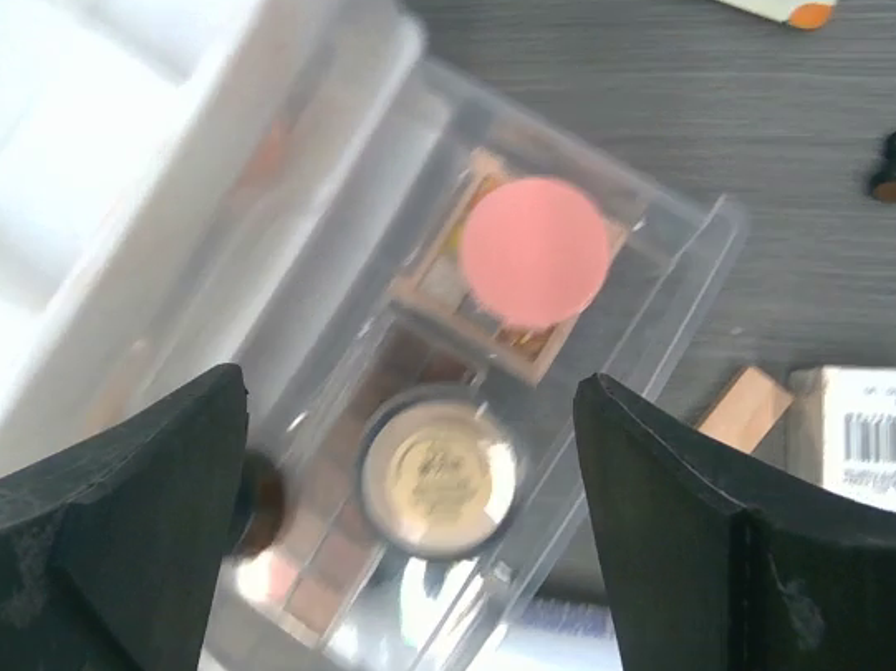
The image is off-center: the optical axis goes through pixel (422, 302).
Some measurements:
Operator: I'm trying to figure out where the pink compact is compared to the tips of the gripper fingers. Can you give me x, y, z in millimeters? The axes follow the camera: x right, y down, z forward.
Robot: (44, -41, 111)
